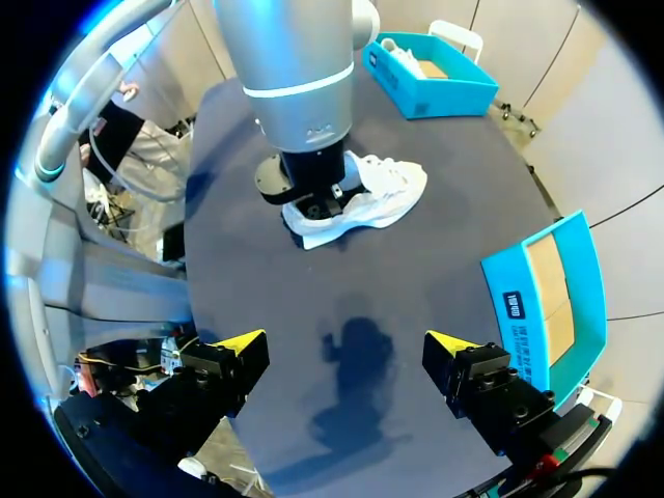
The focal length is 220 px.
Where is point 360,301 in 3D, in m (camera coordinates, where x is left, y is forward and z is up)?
(-0.026, 0.398, -0.086)

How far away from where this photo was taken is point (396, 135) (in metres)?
0.481

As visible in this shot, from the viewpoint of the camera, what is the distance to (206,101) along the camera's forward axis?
0.580m

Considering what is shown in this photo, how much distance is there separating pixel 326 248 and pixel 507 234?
0.424 m

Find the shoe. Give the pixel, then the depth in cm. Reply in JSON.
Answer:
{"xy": [365, 200], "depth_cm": 34.8}

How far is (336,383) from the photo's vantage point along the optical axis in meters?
0.365

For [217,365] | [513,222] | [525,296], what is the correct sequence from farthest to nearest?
[513,222] → [525,296] → [217,365]

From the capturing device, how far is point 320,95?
0.450 ft

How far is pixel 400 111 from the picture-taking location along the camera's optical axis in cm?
50.1

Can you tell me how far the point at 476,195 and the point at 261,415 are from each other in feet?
2.278

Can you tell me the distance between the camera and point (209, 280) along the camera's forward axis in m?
0.418

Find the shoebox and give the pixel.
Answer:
[545, 285]

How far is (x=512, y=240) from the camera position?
412 millimetres

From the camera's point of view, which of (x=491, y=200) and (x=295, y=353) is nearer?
(x=295, y=353)

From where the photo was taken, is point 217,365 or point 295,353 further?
point 295,353

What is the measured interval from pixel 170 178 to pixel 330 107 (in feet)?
5.718

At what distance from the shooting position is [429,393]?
13.82 inches

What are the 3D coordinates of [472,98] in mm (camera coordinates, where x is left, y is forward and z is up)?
(-355, 419, 442)

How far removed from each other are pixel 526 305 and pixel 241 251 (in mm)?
566
